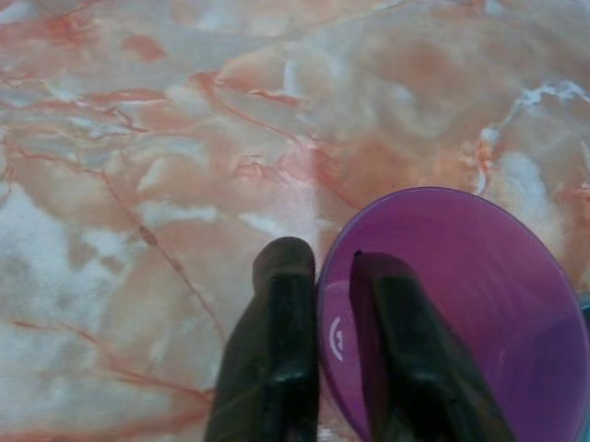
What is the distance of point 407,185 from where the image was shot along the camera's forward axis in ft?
0.71

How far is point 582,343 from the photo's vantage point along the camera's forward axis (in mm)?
98

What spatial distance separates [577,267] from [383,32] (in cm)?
20.2

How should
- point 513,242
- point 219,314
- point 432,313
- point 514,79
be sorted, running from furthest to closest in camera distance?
point 514,79 → point 219,314 → point 513,242 → point 432,313

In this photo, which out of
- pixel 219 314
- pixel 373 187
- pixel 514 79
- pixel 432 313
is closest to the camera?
pixel 432 313

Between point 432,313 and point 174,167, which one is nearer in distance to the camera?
point 432,313

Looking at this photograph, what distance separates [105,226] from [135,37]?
5.19 inches

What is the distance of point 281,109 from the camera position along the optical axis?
0.741 ft

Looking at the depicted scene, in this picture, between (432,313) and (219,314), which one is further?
(219,314)

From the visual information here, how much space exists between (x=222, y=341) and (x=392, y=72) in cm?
20.6

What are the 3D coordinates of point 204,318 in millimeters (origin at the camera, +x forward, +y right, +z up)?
(167, -41, -45)

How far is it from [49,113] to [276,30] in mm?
151

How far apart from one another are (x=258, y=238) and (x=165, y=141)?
76mm

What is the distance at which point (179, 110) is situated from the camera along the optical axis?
21.4cm

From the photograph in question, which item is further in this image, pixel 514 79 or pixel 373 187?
pixel 514 79

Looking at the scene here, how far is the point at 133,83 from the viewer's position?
21.8 cm

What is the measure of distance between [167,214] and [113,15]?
15.1 cm

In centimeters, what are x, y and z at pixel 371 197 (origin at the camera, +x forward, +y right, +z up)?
(20.9, 4.3, 1.2)

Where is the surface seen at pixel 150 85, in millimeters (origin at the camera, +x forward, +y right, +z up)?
(219, -85, 79)

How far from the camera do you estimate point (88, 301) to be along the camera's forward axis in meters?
0.16

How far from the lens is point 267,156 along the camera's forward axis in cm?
21.0

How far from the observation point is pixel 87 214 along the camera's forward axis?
180mm

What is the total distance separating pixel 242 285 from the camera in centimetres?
17.5
